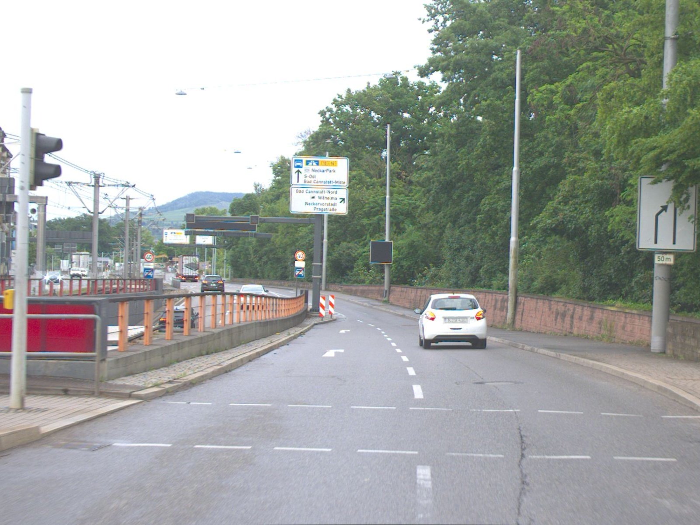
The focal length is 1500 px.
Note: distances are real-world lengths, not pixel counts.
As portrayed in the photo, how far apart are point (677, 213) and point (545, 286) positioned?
35.3 m

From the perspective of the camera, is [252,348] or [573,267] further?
[573,267]

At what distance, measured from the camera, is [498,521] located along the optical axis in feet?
30.0

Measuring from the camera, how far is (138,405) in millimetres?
17302

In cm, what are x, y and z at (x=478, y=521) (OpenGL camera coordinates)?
(78, -157, -912)

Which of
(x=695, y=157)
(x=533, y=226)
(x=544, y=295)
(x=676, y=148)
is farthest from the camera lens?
(x=533, y=226)

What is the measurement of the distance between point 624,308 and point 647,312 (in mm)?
4851

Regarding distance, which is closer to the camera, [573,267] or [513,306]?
[573,267]

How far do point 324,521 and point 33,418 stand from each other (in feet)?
22.3

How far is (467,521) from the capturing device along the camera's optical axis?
9052 mm

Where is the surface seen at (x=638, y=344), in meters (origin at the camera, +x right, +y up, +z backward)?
(7.83, -2.22, -40.50)

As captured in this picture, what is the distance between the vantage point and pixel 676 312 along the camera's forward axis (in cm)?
4288

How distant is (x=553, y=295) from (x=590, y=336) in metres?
15.2

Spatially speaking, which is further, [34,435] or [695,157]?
[695,157]

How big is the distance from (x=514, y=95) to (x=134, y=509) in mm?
68750

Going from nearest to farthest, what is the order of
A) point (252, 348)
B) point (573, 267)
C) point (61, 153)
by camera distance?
point (61, 153)
point (252, 348)
point (573, 267)

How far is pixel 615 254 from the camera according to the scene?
46318 millimetres

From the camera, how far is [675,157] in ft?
96.5

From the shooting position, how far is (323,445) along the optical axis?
1379cm

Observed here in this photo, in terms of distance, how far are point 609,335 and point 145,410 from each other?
2995 cm

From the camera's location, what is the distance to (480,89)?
252ft

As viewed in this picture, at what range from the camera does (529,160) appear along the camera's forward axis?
74912 millimetres

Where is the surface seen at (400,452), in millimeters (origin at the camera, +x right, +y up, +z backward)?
(450, -1685, -13362)
